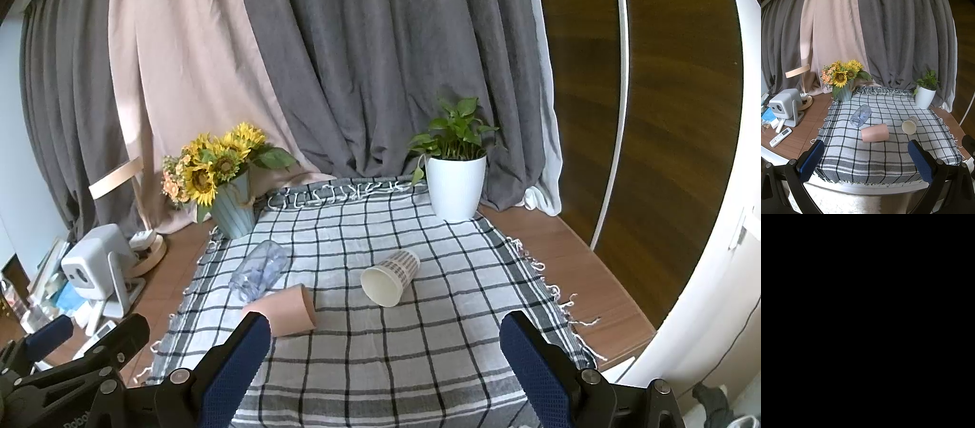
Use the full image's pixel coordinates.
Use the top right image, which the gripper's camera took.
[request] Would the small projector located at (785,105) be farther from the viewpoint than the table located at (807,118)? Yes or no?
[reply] No.
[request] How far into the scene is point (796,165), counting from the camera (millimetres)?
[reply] Approx. 58 millimetres.
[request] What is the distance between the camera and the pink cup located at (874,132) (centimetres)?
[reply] Approx. 39.2 centimetres.
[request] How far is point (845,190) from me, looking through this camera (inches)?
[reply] Approx. 17.6 inches.
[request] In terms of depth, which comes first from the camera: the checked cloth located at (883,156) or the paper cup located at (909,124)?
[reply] The checked cloth.
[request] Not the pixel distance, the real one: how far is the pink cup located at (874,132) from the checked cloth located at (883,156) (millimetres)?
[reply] Approx. 103 millimetres.
